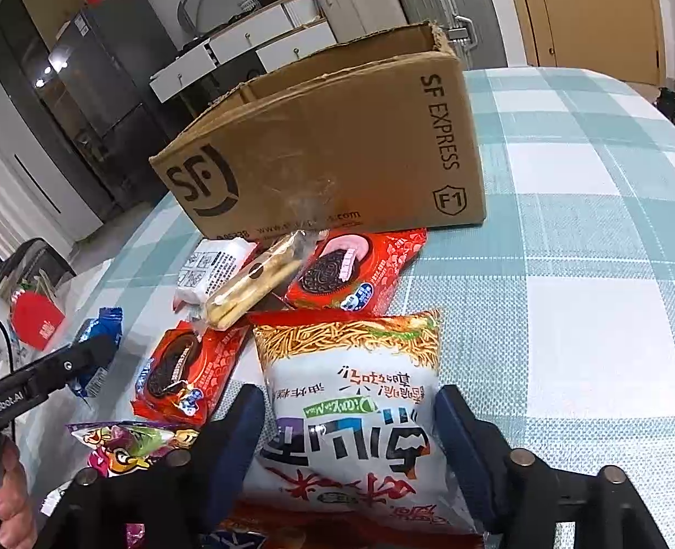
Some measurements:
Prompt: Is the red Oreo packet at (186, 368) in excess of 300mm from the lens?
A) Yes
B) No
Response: B

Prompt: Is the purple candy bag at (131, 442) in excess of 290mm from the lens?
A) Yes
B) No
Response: B

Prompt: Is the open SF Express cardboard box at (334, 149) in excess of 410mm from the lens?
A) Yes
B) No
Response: B

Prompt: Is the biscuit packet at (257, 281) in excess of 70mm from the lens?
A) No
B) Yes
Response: B

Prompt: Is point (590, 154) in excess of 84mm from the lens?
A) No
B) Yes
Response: B

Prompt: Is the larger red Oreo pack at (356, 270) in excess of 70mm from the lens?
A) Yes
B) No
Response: A

